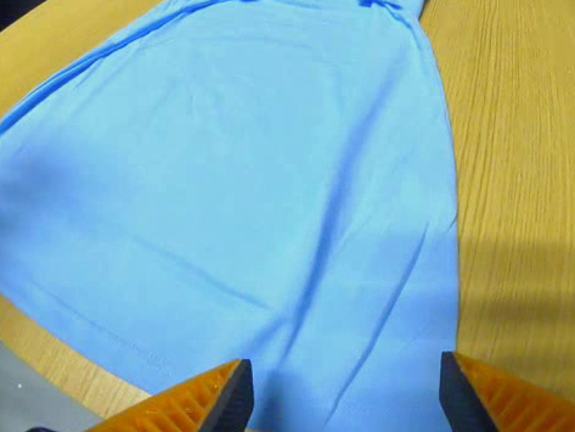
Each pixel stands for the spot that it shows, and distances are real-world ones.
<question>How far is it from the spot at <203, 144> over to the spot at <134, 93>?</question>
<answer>approx. 9.4 centimetres</answer>
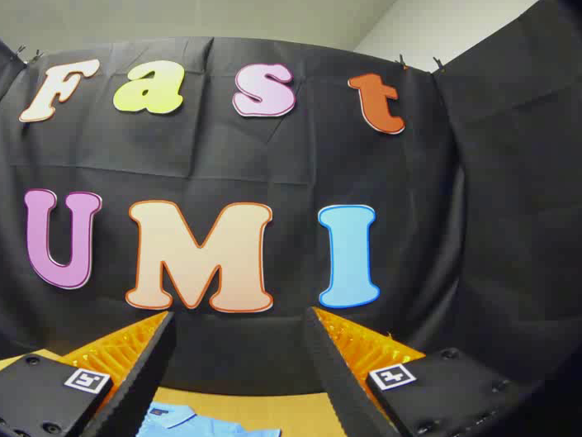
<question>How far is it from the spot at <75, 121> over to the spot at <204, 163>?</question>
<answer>approx. 47.0 centimetres</answer>
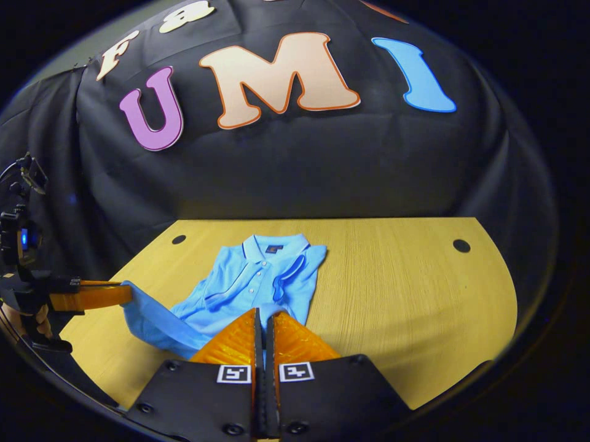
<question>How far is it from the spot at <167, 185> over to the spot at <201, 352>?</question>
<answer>approx. 68.9 centimetres</answer>
